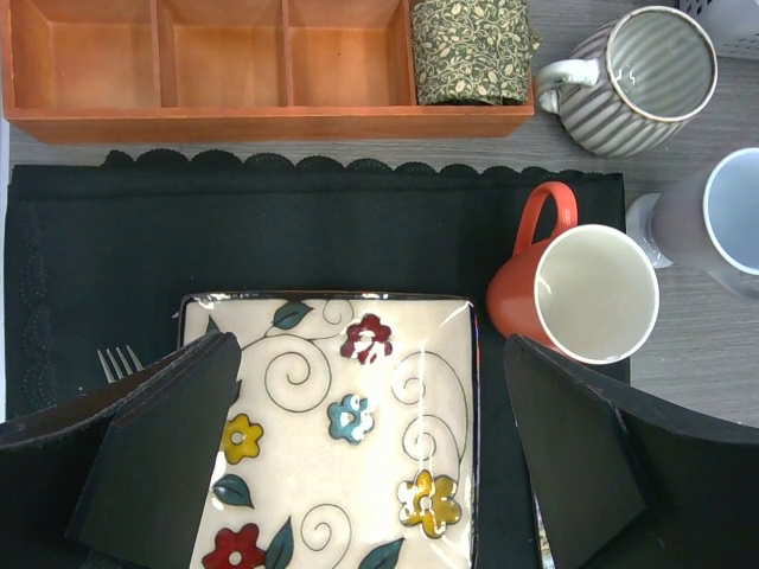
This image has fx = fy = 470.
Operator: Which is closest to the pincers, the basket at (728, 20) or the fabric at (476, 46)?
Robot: the fabric
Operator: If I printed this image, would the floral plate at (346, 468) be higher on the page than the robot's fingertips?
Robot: no
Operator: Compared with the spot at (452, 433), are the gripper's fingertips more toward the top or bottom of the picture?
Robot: top
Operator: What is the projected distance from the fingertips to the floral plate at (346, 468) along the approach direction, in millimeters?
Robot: approx. 31 mm
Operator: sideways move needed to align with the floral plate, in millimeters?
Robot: 21 mm to the left
